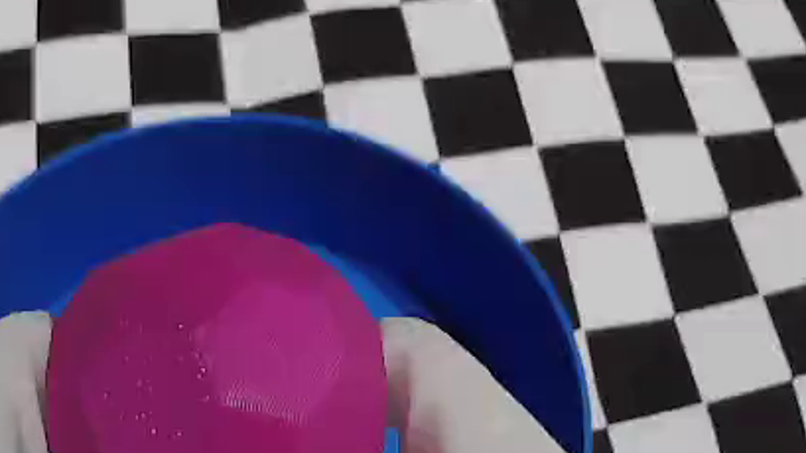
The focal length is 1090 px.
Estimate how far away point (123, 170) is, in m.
0.177
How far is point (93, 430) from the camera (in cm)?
10.2
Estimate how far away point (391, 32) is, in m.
0.231
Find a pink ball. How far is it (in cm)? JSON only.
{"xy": [219, 381], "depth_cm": 9.9}
